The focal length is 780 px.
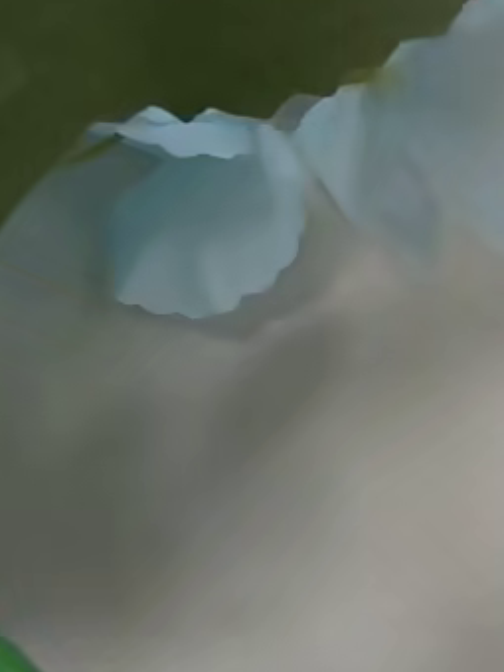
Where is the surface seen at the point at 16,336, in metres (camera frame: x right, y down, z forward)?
(-0.035, 0.000, 0.120)

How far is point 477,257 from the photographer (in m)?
0.12

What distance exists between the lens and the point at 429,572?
11.1 cm

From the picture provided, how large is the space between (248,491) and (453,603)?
0.04 m

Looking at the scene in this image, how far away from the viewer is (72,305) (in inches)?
4.73

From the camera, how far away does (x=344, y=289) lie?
119 millimetres

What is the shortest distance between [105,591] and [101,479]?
16 millimetres

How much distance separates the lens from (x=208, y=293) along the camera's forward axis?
0.12 m

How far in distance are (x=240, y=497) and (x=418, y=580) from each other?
29 millimetres

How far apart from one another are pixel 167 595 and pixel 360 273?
5.6cm

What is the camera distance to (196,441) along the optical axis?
0.12 metres

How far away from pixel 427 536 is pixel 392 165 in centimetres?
5.6

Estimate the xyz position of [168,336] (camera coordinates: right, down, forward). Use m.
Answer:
(-0.012, 0.000, 0.119)

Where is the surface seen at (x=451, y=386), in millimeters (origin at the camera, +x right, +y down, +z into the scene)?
(30, 8, 115)

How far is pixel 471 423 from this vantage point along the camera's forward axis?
11.4cm

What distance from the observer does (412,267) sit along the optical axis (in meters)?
0.12

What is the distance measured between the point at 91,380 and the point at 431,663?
65 mm

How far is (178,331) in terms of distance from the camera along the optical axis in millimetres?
119
